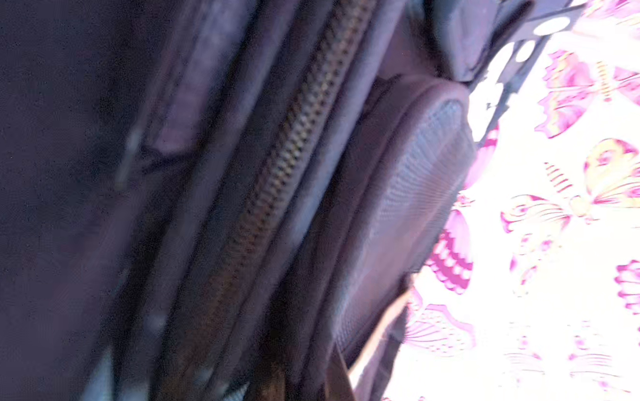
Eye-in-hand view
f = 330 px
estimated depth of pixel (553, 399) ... 58.6cm.
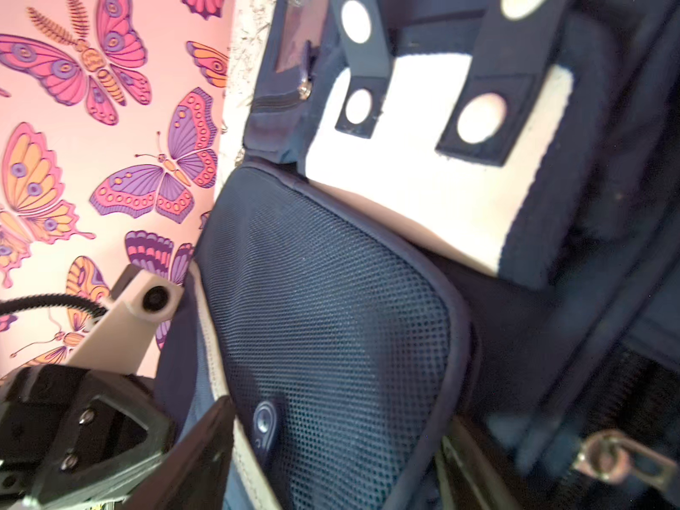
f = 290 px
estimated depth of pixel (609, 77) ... 6.9cm.
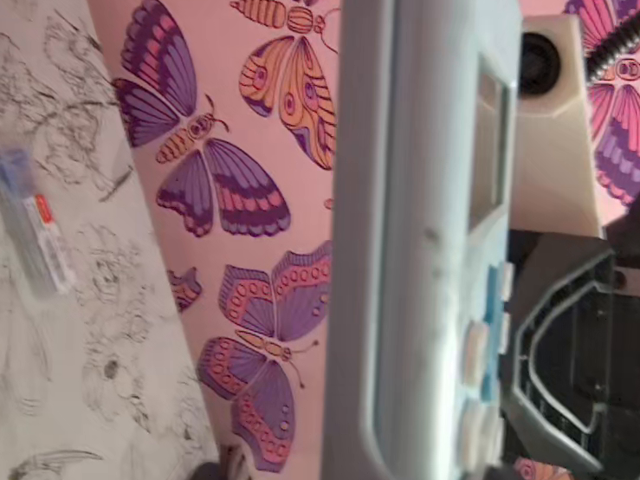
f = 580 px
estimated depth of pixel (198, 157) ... 74.0cm.
